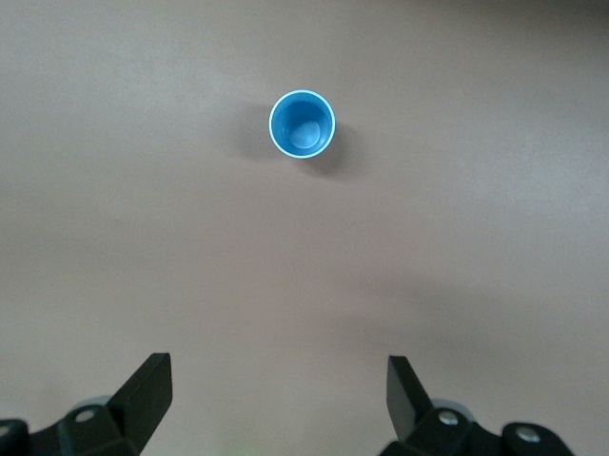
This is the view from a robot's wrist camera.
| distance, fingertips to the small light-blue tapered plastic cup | 17.1 inches |
